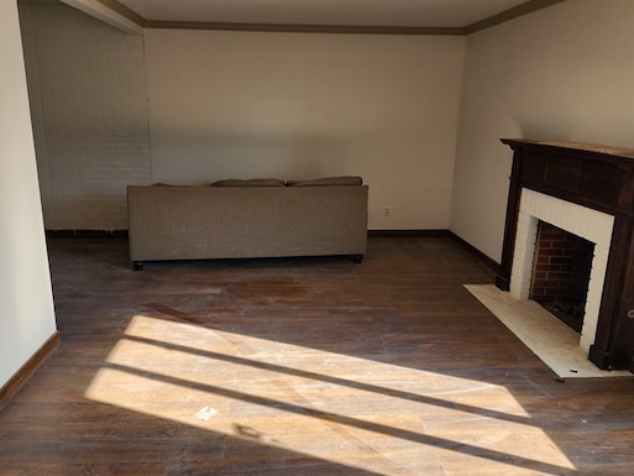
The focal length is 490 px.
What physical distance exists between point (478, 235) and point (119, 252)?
375cm

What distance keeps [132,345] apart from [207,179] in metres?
2.92

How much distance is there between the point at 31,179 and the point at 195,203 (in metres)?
1.73

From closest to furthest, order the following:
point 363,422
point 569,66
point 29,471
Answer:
point 29,471 < point 363,422 < point 569,66

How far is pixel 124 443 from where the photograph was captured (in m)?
2.23

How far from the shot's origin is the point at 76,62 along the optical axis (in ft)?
17.2

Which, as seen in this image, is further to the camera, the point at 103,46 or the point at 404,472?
the point at 103,46

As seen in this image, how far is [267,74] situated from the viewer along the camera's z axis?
5508mm

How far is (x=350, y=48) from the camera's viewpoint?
18.1 ft

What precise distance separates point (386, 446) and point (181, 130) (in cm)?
439

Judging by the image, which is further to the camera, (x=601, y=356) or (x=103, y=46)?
(x=103, y=46)

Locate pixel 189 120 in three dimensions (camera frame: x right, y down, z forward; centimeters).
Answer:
(-144, -132, 557)

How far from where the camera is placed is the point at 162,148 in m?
5.61

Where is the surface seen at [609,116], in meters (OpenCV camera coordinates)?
(1.87, -0.77, 3.19)

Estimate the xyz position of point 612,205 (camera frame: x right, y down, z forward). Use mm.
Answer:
(1719, -187, 2906)

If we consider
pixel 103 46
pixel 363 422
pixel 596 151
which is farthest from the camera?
pixel 103 46

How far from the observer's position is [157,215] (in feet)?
14.5

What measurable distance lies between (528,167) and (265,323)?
232 centimetres

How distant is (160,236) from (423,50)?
3.50m

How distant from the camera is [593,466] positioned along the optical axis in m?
2.14

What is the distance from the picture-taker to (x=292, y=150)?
18.7 feet

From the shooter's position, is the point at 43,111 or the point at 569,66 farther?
the point at 43,111

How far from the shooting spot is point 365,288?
421 centimetres
